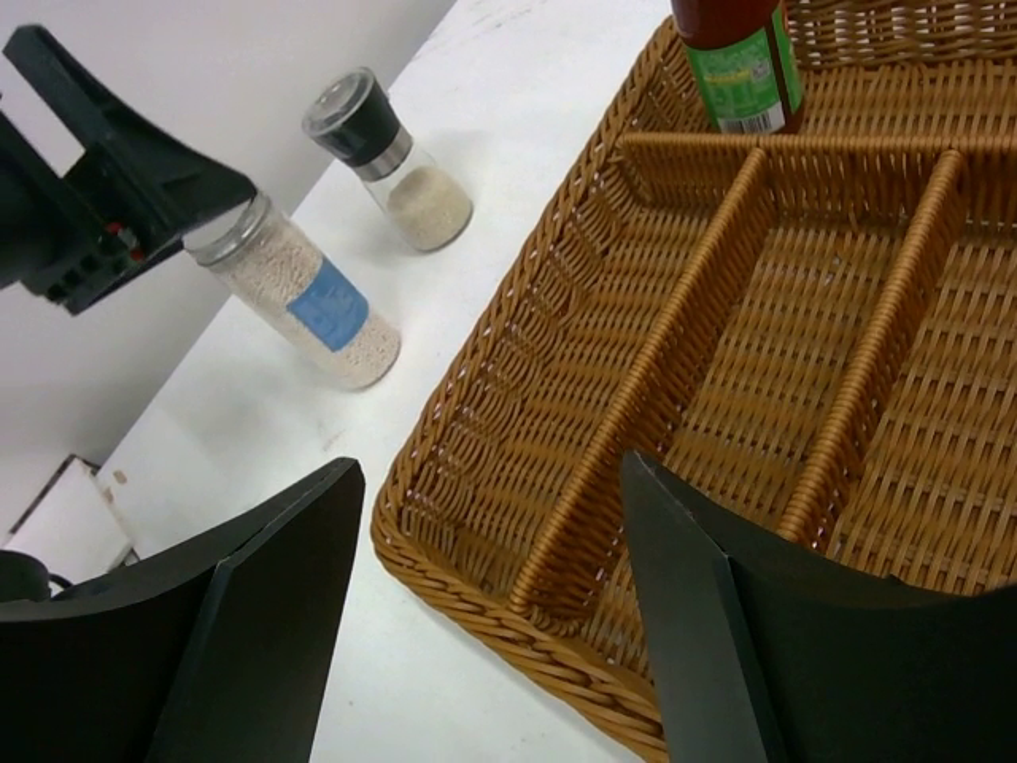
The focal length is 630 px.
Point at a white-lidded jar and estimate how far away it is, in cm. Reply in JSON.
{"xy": [262, 258], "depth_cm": 38.1}
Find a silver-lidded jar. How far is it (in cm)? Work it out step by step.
Location: (351, 120)
Endpoints: (326, 89), (460, 232)
Apparent span = √((460 - 326)² + (232 - 89)²) = 196 px
Physical span ≈ 13.8 cm
Distance from the camera = focal length × physical span / apparent span = 630 × 13.8 / 196 = 44.4 cm
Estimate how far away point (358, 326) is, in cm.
44.3
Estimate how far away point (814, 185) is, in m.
0.31
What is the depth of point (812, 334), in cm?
30.4
